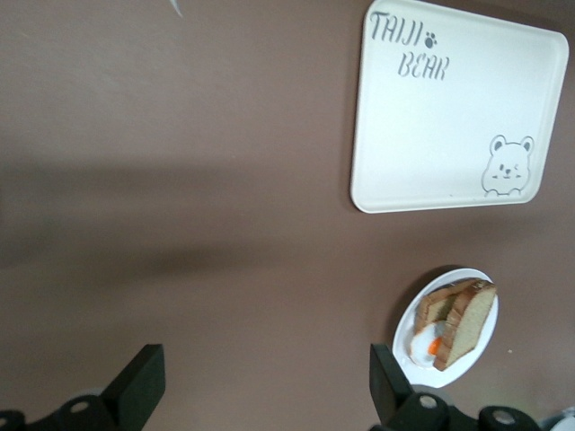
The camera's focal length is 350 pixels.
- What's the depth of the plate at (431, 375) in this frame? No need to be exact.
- Approximately 59 centimetres.
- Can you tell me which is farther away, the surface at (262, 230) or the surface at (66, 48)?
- That would be the surface at (262, 230).
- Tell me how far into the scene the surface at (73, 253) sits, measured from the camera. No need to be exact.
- Roughly 35 centimetres.
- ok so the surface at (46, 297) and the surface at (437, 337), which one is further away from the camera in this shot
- The surface at (437, 337) is the farther one.
